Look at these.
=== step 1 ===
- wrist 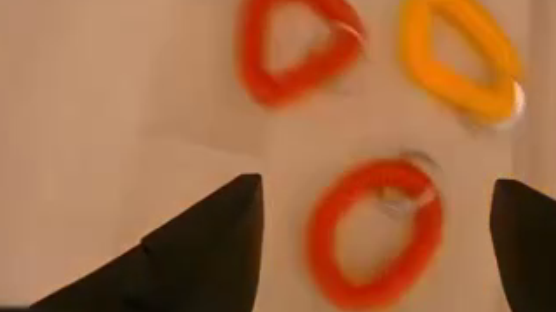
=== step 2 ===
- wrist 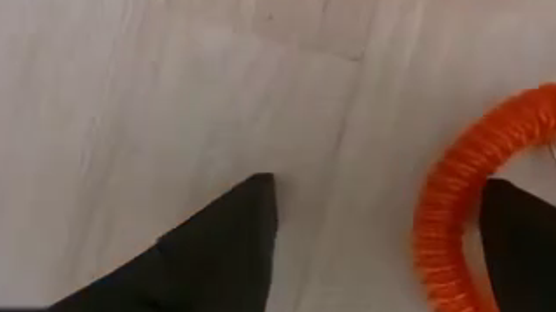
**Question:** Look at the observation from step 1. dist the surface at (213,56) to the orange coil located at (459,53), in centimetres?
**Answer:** 9.3

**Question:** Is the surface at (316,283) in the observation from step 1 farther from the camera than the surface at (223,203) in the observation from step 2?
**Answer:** Yes

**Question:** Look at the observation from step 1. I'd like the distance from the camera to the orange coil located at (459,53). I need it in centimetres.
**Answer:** 21.0

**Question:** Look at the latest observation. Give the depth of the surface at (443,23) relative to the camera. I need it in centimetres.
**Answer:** 9.5

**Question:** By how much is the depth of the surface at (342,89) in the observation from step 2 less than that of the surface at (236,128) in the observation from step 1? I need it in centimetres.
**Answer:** 10.9

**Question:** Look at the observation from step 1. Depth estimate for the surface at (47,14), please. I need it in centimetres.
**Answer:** 20.8

